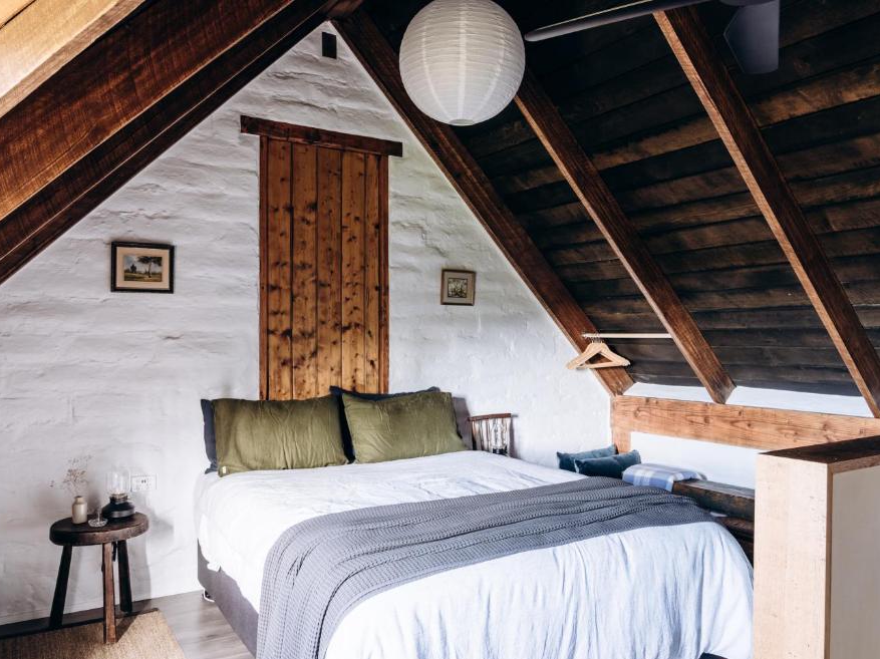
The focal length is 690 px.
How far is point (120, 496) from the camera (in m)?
3.109
